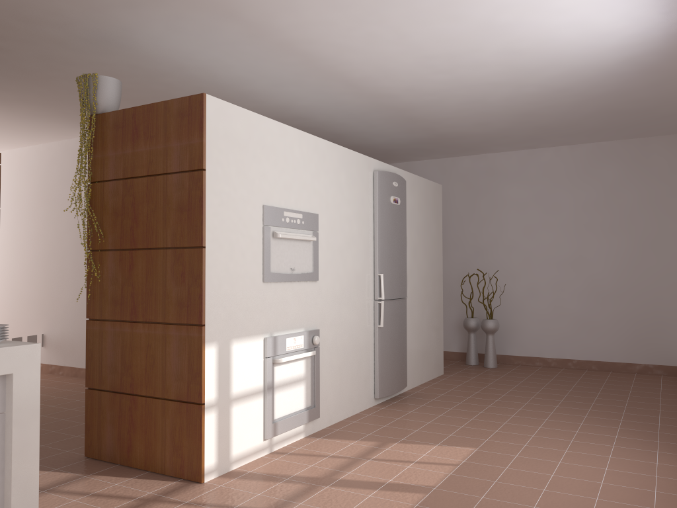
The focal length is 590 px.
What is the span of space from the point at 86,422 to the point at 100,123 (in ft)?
5.71

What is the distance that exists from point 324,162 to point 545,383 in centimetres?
321

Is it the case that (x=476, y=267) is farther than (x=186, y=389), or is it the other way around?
(x=476, y=267)

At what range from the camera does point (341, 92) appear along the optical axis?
15.2ft

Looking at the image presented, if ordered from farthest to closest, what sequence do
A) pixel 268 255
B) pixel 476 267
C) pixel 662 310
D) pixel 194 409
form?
pixel 476 267
pixel 662 310
pixel 268 255
pixel 194 409

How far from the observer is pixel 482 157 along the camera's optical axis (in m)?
7.09

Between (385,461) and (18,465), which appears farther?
(385,461)

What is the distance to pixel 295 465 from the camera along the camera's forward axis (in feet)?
10.7

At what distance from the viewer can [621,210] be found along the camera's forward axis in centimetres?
633

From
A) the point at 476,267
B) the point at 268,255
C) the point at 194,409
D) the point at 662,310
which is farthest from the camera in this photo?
the point at 476,267

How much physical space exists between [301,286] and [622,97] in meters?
3.14

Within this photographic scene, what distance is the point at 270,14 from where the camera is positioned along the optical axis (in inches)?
128

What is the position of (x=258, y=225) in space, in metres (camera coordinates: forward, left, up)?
(3.42, 0.46, 0.16)

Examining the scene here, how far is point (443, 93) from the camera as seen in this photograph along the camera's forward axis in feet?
15.4

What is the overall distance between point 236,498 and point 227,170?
1666 millimetres

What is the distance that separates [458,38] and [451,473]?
8.30 ft

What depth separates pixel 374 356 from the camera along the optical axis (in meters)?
4.73

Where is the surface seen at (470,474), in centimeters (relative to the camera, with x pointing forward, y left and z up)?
(309, -70, -116)

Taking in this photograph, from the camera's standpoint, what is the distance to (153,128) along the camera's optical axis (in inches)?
126

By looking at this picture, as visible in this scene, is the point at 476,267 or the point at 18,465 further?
the point at 476,267

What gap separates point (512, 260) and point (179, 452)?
192 inches

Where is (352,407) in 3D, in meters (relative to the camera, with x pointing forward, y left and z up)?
(4.39, -0.11, -1.15)

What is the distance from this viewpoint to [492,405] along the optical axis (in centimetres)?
469
